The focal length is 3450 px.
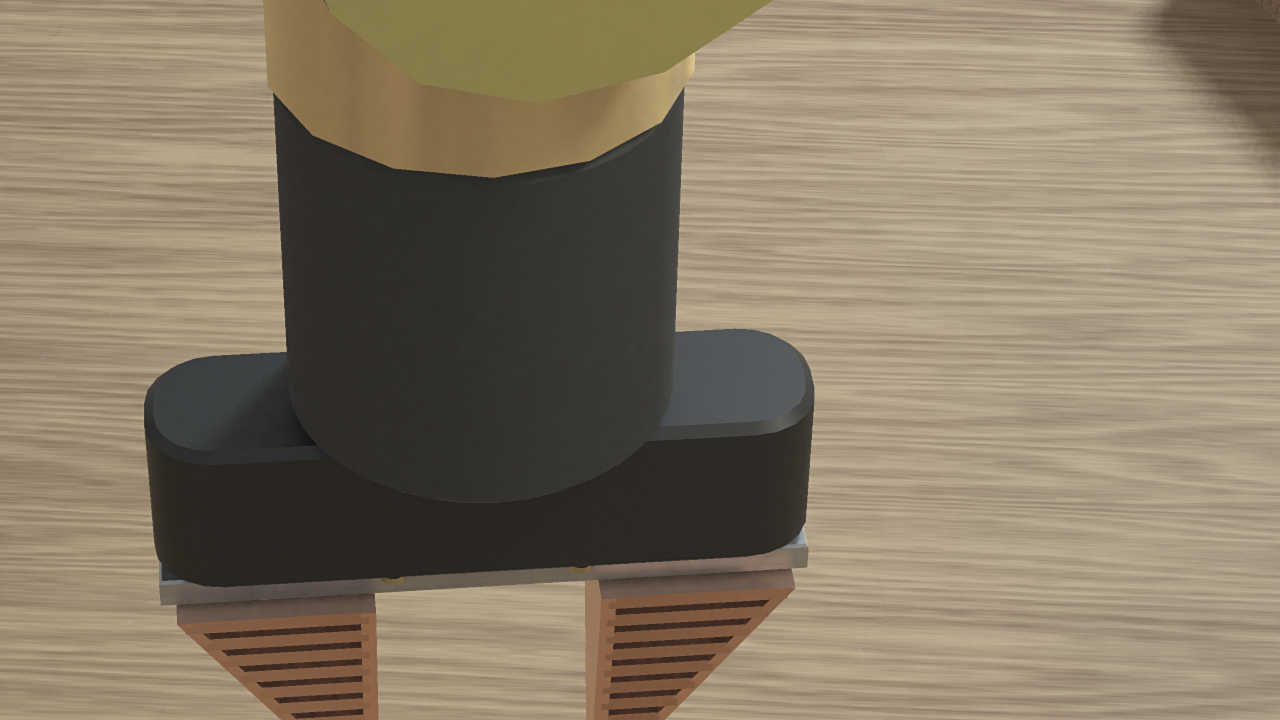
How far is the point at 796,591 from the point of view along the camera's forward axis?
3.836 feet

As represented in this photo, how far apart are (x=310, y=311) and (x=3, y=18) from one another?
87.5 centimetres

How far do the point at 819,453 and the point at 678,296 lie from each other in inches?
3.89

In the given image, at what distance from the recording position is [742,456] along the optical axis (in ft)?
2.00

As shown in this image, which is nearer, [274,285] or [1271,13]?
[274,285]

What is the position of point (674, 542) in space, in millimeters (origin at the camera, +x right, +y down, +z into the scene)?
(6, 33, 620)

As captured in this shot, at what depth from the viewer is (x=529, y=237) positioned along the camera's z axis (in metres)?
0.55

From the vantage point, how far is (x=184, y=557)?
2.008 feet

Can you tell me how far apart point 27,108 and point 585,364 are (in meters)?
0.84

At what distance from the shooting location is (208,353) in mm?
1261

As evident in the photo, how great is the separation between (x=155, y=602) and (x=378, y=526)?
1.872ft

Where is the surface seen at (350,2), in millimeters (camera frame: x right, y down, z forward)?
(-41, -51, 490)

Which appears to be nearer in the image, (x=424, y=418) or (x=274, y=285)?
(x=424, y=418)

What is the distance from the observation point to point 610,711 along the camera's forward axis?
65.7 cm

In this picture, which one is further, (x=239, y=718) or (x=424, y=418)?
(x=239, y=718)

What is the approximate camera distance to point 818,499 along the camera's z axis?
120.3cm

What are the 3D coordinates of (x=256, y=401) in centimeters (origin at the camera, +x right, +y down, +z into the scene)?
(-6.8, 0.7, 60.8)

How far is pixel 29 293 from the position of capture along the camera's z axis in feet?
4.22

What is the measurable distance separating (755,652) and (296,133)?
614mm

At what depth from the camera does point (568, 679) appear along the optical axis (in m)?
1.14

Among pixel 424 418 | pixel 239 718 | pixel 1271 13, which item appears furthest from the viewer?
pixel 1271 13

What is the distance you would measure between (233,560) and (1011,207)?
0.75 metres

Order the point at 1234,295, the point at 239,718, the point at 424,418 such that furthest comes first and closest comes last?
the point at 1234,295 > the point at 239,718 > the point at 424,418
